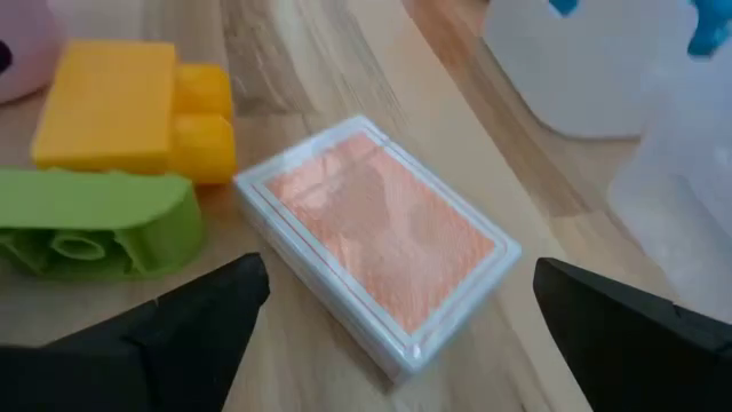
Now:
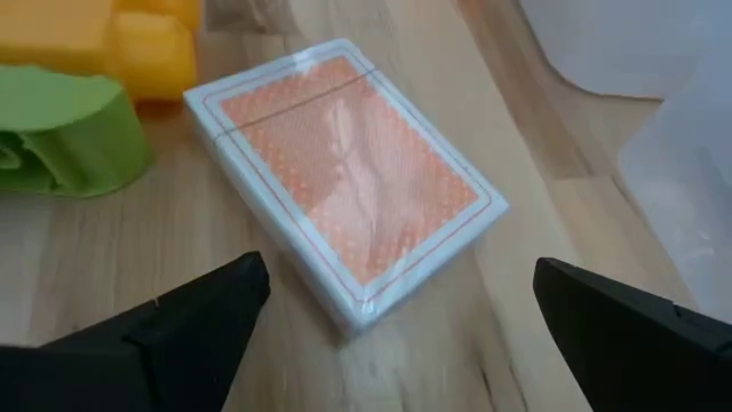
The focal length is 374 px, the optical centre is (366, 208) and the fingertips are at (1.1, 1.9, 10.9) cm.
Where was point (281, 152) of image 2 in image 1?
[322, 222]
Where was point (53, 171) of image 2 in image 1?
[132, 257]
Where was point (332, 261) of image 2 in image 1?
[380, 315]
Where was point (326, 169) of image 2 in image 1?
[363, 234]
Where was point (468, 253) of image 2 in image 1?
[494, 297]
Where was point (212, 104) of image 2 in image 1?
[258, 186]
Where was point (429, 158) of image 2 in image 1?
[448, 215]
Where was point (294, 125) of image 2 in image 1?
[329, 196]
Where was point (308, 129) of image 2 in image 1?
[341, 199]
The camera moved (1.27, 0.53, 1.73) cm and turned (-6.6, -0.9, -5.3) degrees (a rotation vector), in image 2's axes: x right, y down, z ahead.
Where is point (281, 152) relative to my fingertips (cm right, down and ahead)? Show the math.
In image 1: (322, 222)
Lens distortion: small
Corrected for the turn = (322, 222) rotated by (6.6, 0.9, 5.3) degrees = (329, 175)
Disparity in x = 329 - 281 = 48 px
Pixels from centre = 329 - 366 = -37 px
Depth = (focal length * move right - pixels from centre * move ahead) / disparity = (374 * 1.27 - (-37) * 1.73) / 48 = (474.98 - (-64.01)) / 48 = 538.99 / 48 = 11.2 cm
Right of the camera = (x - centre x) * depth / focal length = (281 - 366) * 11.2 / 374 = -2.5 cm
Down from the camera = (y - centre y) * depth / focal length = (152 - 208) * 11.2 / 374 = -1.7 cm
Offset = (right, down, depth) - fingertips = (-2.5, -1.7, 11.2) - (1.1, 1.9, 10.9) = (-3.6, -3.6, 0.3) cm
Between the fingers? no
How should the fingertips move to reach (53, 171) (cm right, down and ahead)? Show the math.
In image 1: (132, 257)
Lens distortion: small
Corrected for the turn = (132, 257) rotated by (6.6, 0.9, 5.3) degrees = (140, 192)
Disparity in x = 140 - 53 = 87 px
Pixels from centre = 140 - 366 = -226 px
Depth = (focal length * move right - pixels from centre * move ahead) / disparity = (374 * 1.27 - (-226) * 1.73) / 87 = (474.98 - (-390.98)) / 87 = 865.96 / 87 = 10.0 cm
Right of the camera = (x - centre x) * depth / focal length = (53 - 366) * 10.0 / 374 = -8.4 cm
Down from the camera = (y - centre y) * depth / focal length = (171 - 208) * 10.0 / 374 = -1.0 cm
Offset = (right, down, depth) - fingertips = (-8.4, -1.0, 10.0) - (1.1, 1.9, 10.9) = (-9.5, -2.9, -0.9) cm
Between the fingers? no
